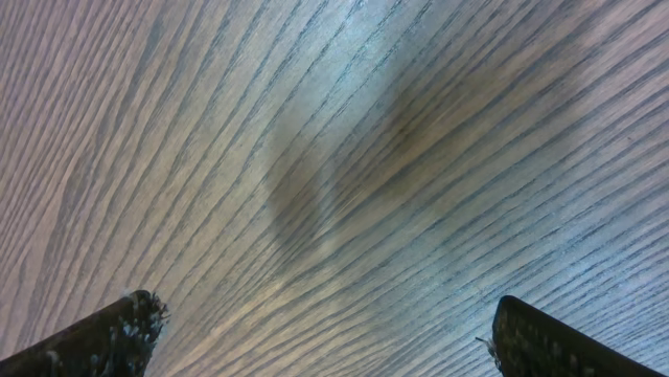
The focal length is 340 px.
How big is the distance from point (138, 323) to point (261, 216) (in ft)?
0.296

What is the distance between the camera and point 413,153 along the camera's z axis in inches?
5.61

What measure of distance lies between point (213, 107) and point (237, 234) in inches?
2.54

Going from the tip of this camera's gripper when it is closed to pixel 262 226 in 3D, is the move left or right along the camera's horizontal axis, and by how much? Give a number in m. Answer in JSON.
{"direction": "left", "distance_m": 0.034}

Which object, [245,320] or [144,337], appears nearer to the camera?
[144,337]

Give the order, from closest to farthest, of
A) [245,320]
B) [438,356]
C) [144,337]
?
[144,337]
[438,356]
[245,320]

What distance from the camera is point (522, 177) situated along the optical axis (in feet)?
0.444

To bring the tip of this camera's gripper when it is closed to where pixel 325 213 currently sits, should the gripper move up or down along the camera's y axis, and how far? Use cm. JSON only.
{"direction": "up", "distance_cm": 2.3}

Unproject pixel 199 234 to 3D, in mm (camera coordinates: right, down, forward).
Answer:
(-71, 25, 183)

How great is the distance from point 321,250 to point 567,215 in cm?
10.7

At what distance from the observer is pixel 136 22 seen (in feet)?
0.503

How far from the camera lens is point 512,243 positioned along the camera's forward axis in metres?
0.144

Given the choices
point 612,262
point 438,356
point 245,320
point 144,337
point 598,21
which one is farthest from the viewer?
point 245,320

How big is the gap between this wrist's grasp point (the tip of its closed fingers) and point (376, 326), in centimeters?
9.0

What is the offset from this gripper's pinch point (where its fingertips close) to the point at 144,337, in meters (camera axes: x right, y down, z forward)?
(-0.047, 0.003, -0.010)

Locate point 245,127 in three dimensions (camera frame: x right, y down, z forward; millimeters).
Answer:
(-40, -28, 157)

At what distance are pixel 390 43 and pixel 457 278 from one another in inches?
4.18

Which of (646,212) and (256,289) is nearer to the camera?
(646,212)

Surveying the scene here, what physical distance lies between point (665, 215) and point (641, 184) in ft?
0.050

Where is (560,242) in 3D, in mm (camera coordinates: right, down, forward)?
(95, 23, 140)

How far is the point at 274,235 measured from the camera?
17.1cm

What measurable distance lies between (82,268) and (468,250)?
0.230m

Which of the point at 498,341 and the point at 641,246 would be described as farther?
the point at 641,246

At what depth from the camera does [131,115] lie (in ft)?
0.556

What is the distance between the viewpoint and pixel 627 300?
140 millimetres

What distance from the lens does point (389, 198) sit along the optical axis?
0.496 feet

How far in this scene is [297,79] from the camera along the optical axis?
144 millimetres
